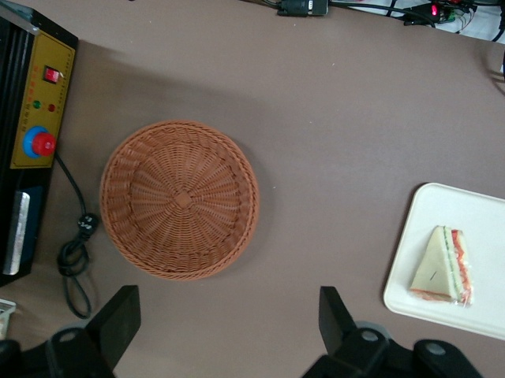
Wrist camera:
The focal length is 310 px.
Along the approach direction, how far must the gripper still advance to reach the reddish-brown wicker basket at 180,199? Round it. About 43cm
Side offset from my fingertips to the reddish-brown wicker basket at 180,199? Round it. Left: 13cm
